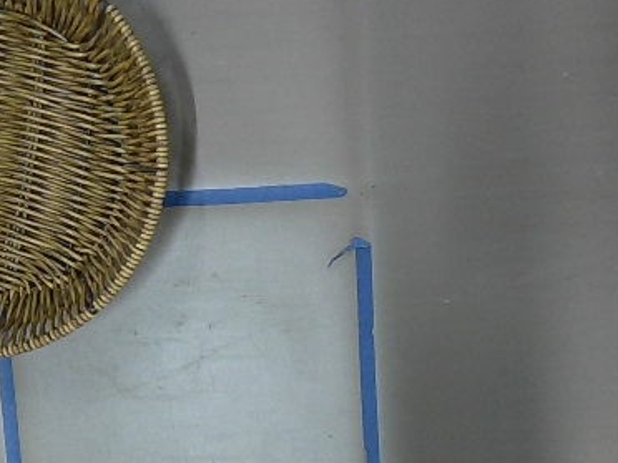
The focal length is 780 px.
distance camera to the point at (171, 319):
499 millimeters.
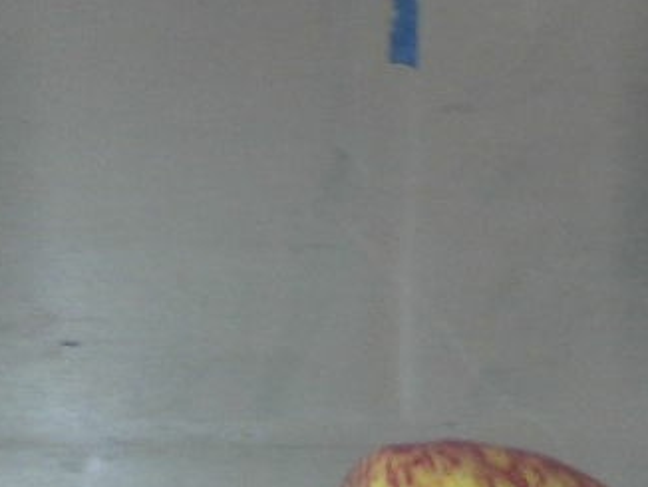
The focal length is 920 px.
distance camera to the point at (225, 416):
340 millimeters.
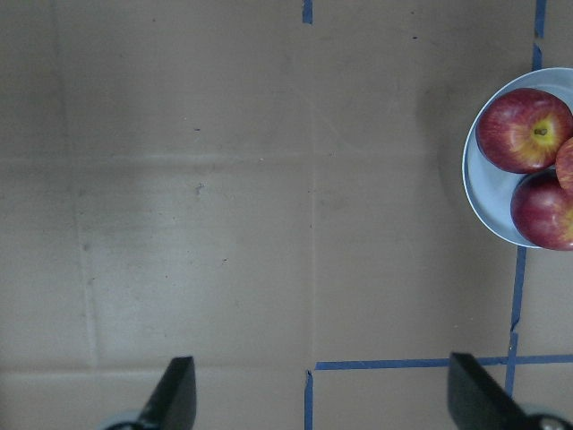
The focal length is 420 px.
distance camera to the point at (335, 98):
427 millimeters.
